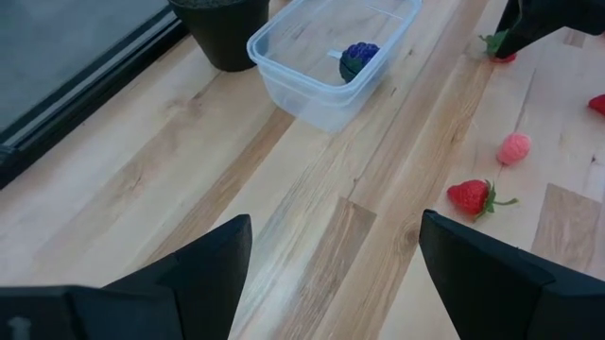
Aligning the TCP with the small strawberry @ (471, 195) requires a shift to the right.
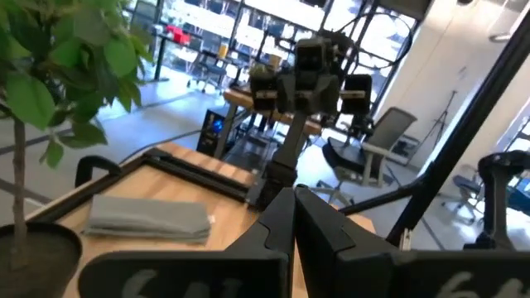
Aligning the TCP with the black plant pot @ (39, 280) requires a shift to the left.
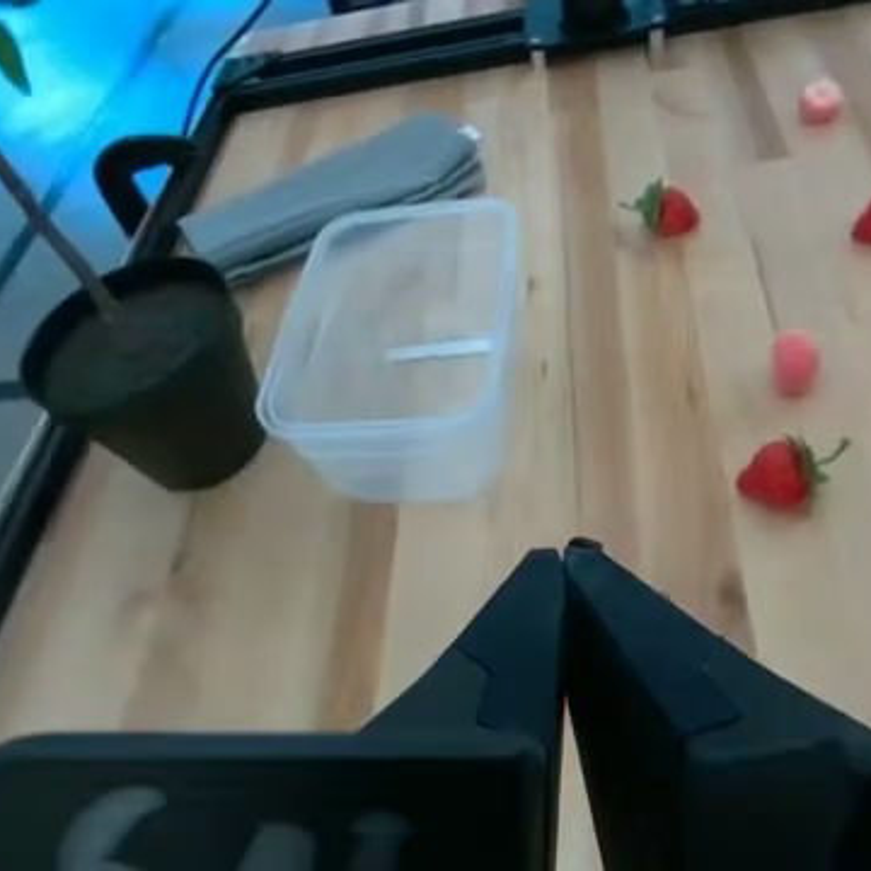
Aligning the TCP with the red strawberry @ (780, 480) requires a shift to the right.
